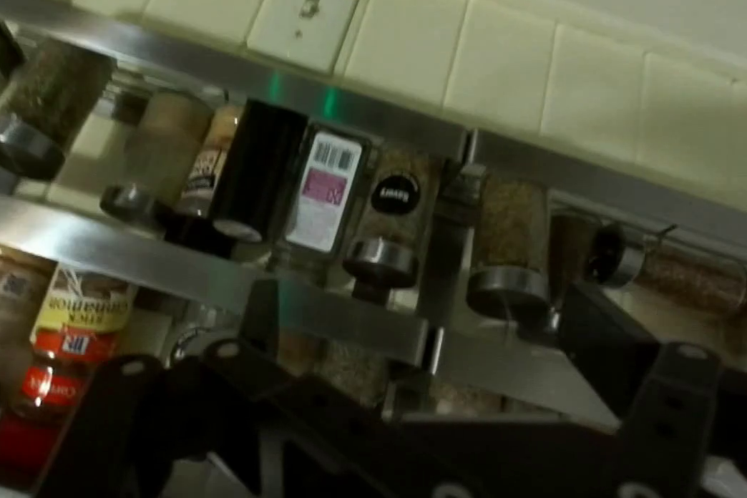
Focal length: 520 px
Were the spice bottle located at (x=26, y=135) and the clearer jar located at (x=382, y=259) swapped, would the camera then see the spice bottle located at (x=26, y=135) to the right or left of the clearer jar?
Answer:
Right.
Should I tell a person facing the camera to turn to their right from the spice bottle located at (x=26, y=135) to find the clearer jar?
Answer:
No.
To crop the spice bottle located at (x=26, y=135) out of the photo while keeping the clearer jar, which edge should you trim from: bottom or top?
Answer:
Top.
